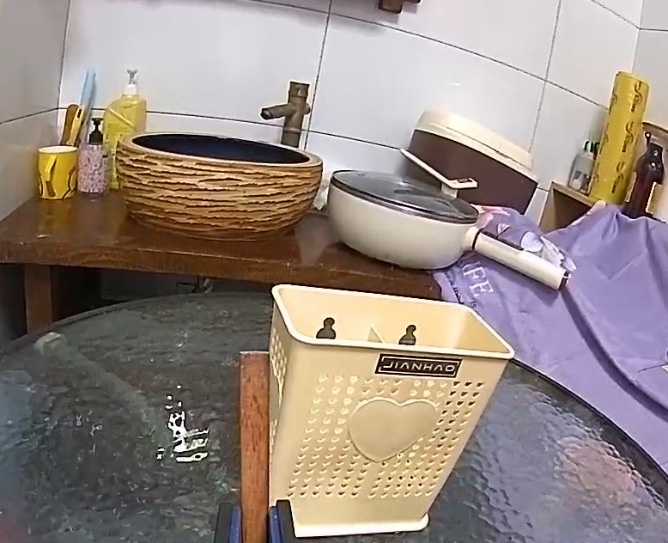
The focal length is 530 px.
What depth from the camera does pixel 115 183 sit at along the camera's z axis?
3.540 ft

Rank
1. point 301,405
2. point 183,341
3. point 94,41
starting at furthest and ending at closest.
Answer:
point 94,41, point 183,341, point 301,405

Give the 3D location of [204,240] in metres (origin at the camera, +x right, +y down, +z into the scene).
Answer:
(-0.214, -0.054, 0.866)

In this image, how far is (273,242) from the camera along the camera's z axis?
0.932 m

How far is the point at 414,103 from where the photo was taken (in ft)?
4.157

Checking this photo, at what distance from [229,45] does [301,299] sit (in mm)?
990

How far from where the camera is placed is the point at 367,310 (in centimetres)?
34.9

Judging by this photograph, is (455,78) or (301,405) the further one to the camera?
(455,78)

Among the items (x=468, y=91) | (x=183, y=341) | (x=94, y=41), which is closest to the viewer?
(x=183, y=341)

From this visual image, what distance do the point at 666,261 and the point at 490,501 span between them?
82.4 centimetres

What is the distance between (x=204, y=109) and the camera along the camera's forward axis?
3.849 ft

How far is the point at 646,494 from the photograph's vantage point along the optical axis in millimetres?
466

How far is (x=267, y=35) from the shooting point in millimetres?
1142

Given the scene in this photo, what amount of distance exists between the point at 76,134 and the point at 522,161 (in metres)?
1.000

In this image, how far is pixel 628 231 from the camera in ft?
3.533

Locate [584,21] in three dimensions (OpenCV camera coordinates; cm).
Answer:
(71.6, -73.5, 125.2)

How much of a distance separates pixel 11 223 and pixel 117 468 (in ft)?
2.205

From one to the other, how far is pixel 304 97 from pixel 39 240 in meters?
0.640

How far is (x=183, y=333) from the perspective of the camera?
56.3 cm

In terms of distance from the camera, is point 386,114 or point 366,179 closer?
point 366,179

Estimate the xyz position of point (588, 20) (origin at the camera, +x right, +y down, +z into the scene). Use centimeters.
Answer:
(73.1, -74.1, 125.1)

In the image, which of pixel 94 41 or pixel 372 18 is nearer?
pixel 94 41

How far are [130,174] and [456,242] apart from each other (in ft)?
1.865
